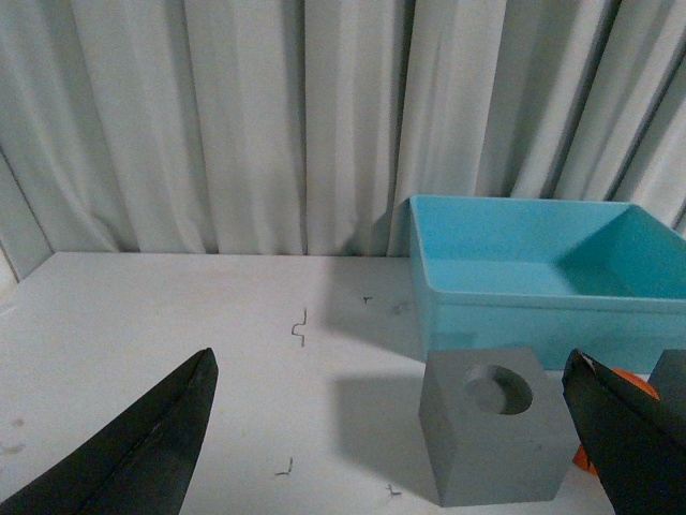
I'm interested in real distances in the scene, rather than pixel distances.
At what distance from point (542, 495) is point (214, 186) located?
49.9 centimetres

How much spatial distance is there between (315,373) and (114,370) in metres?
0.21

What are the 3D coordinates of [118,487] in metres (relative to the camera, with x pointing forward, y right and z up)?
(0.064, -0.034, -0.034)

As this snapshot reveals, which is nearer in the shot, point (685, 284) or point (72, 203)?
point (685, 284)

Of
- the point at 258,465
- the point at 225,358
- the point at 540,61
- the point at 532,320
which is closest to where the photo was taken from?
the point at 258,465

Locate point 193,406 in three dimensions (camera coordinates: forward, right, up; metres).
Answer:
(0.086, -0.030, -0.029)

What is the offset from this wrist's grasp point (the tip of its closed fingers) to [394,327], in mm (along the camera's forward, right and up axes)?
(414, 54, -56)

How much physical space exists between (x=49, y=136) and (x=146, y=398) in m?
0.60

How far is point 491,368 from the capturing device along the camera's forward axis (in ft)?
1.14

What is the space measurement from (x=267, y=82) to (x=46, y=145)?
11.81 inches

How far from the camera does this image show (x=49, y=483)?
61mm

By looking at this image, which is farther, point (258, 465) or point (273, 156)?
point (273, 156)

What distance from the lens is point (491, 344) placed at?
0.44 meters

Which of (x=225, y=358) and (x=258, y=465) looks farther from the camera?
(x=225, y=358)

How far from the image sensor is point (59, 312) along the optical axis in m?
0.53

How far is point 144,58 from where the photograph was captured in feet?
1.59

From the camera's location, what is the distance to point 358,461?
0.36 metres

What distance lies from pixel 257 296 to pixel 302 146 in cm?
20.4

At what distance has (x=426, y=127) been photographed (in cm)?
53.1

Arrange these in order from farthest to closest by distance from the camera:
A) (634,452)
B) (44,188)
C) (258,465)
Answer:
(44,188), (258,465), (634,452)

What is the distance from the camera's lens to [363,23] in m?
0.47

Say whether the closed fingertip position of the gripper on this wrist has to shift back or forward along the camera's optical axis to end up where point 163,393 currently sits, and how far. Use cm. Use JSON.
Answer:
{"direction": "back", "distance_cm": 2.1}

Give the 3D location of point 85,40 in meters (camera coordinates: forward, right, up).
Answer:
(0.471, -0.286, 0.248)

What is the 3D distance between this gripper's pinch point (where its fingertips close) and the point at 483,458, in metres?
0.25

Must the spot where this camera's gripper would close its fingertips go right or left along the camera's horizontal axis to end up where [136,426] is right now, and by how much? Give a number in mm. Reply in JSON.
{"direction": "left", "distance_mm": 44}

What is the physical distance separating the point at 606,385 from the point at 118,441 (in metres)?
0.09

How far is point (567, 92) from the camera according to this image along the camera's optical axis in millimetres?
525
